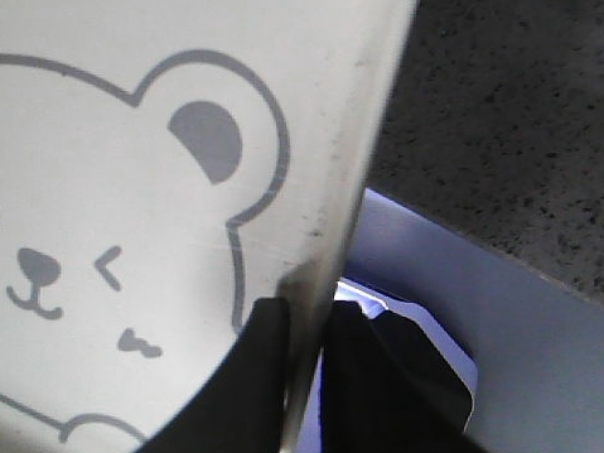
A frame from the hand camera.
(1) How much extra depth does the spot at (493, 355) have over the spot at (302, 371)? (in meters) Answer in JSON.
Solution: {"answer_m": 0.813}
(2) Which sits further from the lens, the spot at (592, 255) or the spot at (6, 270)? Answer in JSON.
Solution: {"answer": "spot at (592, 255)"}
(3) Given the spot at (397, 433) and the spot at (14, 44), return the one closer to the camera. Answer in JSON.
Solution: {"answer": "spot at (397, 433)"}
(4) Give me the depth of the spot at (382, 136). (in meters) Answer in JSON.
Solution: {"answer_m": 0.213}
